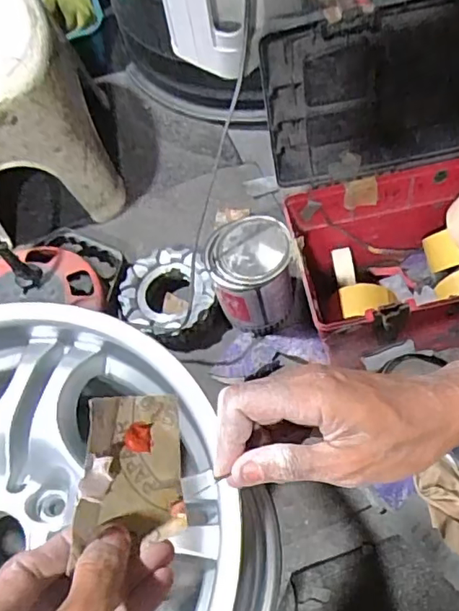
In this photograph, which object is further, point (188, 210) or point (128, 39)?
point (128, 39)

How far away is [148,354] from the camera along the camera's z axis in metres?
0.521

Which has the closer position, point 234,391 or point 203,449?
point 234,391

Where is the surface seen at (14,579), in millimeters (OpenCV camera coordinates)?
(-92, 119, 232)

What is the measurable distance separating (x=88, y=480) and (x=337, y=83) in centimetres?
48.1

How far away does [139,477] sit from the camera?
28.4 cm

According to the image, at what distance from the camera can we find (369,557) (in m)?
0.577

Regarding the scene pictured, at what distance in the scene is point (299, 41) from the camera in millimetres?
542

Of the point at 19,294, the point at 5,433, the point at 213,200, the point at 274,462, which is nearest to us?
the point at 274,462

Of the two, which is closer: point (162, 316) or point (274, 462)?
point (274, 462)

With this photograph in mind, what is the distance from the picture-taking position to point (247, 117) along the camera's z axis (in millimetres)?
943

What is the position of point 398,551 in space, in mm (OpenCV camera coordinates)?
(196, 286, 570)

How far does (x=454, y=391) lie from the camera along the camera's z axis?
28.3 cm

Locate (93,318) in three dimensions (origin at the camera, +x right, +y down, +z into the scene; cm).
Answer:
(-12.9, 1.7, 54.7)

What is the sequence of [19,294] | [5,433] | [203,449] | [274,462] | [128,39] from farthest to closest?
1. [128,39]
2. [19,294]
3. [5,433]
4. [203,449]
5. [274,462]

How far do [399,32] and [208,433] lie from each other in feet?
1.384

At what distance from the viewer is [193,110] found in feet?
3.167

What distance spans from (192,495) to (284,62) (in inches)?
16.77

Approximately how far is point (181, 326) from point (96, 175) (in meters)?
0.272

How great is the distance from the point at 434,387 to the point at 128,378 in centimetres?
35.0

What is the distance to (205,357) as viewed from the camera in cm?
76.1

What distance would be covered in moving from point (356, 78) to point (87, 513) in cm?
50.0

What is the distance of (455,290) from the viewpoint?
2.161 feet
